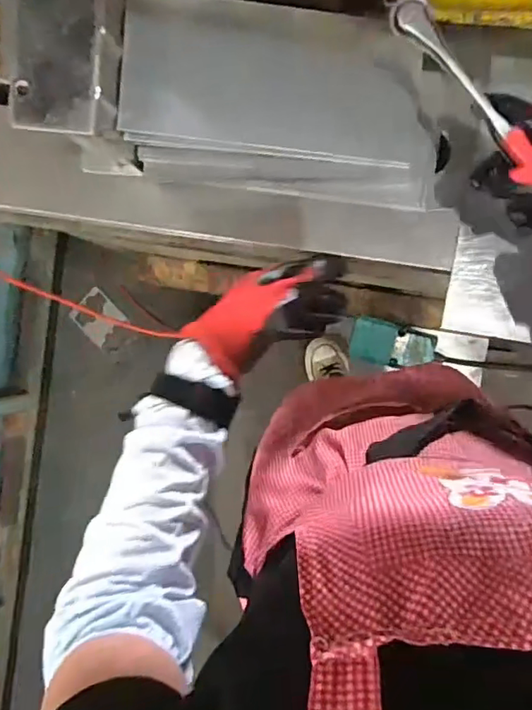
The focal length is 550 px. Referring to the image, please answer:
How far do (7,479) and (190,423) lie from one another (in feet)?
4.345

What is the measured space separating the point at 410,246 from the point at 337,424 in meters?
0.188

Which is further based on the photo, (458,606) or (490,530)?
(490,530)

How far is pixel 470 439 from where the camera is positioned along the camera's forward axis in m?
0.453

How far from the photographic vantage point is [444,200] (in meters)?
0.525

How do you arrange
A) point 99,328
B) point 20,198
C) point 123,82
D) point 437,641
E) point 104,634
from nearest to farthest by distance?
1. point 437,641
2. point 104,634
3. point 123,82
4. point 20,198
5. point 99,328

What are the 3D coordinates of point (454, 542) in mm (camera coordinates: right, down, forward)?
(81, 80, 232)

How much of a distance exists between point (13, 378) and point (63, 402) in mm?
224

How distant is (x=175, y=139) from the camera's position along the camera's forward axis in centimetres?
50.6

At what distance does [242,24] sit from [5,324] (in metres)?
1.209

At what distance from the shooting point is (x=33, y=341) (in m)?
1.548

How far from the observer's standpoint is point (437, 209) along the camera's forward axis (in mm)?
520

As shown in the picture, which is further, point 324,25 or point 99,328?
point 99,328

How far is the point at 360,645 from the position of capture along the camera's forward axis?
19.8cm

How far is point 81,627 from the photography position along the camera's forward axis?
34.5 centimetres

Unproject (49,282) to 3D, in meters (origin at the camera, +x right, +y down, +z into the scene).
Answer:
(-0.607, -0.205, 1.568)

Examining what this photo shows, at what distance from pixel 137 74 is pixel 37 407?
127.0 cm

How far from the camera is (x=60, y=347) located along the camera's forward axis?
65.46 inches

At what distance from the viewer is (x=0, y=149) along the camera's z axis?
1.948 ft

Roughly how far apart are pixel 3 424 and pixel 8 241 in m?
0.480

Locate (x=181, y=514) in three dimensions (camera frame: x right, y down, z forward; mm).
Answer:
(-60, 114, 398)

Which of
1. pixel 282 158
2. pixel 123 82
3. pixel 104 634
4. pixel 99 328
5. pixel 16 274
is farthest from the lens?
pixel 99 328

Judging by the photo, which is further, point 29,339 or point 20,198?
point 29,339
